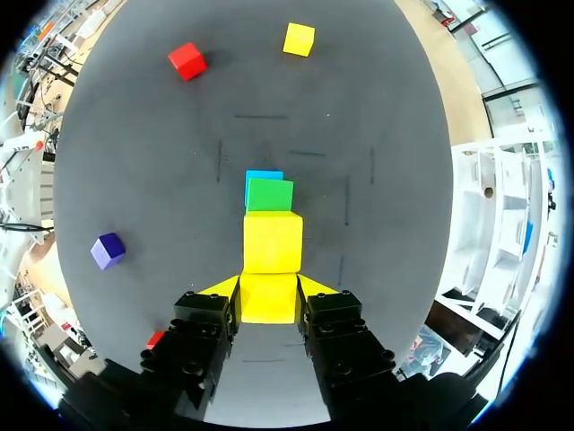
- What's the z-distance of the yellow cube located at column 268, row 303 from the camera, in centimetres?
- around 9.2 cm
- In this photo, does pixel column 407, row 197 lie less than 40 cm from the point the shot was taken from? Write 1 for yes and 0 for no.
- 1
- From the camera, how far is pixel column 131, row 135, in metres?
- around 0.161 m
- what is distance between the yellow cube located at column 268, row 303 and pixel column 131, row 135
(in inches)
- around 8.8 in
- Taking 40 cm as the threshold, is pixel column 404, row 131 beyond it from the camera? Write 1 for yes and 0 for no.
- 0
